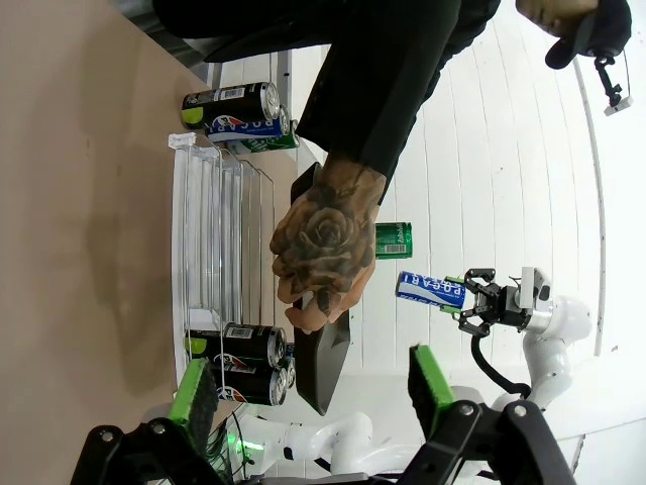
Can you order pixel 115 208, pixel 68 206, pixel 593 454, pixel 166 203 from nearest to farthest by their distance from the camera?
pixel 68 206, pixel 115 208, pixel 166 203, pixel 593 454

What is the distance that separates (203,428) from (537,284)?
2.084 feet

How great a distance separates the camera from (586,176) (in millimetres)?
1917

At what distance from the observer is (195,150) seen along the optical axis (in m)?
0.51

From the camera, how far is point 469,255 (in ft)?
6.70

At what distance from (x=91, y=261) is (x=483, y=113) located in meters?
2.27

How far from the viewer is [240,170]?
0.67 metres

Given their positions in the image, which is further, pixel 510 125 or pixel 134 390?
pixel 510 125

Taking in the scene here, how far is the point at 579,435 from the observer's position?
176.8 cm

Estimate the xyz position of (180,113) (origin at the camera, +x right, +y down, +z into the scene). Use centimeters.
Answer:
(-20.3, -19.1, 47.8)

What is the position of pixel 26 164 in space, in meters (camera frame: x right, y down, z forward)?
(-0.252, -0.070, 0.236)

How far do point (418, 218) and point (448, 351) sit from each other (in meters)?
0.81

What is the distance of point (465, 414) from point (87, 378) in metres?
0.36

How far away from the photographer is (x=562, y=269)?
75.94 inches

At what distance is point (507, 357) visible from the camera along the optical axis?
1.93m

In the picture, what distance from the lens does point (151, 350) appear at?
1.380ft

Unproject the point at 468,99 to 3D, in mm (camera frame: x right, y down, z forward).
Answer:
(925, -917, 2040)

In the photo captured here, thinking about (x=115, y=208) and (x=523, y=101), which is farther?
(x=523, y=101)

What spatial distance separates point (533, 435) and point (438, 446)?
1.09 inches

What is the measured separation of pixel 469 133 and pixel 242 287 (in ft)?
6.13

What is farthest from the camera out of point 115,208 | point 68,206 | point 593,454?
point 593,454

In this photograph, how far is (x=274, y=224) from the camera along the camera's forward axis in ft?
2.98

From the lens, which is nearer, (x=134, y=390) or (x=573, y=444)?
(x=134, y=390)
